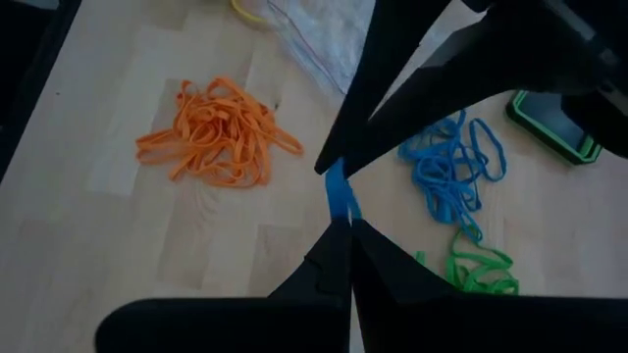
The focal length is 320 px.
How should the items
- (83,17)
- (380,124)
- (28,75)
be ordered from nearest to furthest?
(380,124)
(28,75)
(83,17)

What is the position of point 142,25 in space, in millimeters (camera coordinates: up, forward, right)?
(173, 363, -200)

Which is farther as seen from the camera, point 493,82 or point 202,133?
point 202,133

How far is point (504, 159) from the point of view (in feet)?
1.194

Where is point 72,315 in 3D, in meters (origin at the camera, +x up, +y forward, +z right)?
(-0.120, 0.274, -0.212)

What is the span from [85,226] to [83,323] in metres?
0.084

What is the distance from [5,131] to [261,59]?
26.5cm

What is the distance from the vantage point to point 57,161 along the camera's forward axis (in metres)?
0.310

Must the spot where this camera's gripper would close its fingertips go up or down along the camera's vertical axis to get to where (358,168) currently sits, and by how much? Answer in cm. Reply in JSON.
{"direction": "up", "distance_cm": 2.2}

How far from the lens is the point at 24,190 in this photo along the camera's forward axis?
298 millimetres

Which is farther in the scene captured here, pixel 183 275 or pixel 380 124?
pixel 183 275

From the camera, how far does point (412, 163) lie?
0.352 m

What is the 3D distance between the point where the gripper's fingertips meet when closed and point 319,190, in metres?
0.223

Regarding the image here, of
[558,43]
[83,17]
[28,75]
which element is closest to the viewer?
[558,43]

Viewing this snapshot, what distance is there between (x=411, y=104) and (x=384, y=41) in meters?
0.020

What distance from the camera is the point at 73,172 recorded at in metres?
0.308

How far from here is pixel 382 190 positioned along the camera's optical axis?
1.113ft

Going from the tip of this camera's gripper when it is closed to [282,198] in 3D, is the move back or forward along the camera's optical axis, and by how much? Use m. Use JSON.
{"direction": "forward", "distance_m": 0.215}

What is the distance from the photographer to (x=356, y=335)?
29.6 cm

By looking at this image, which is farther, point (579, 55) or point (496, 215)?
point (496, 215)

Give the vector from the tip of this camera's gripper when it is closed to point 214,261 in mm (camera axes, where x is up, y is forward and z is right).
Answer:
(-61, 191, -107)

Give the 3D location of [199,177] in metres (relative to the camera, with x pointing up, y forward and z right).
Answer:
(-0.001, 0.321, -0.118)

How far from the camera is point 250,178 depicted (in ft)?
1.068

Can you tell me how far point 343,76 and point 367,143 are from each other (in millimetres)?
282

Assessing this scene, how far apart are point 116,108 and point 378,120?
0.328m

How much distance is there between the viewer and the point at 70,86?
33.2 cm

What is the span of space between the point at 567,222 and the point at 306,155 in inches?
11.85
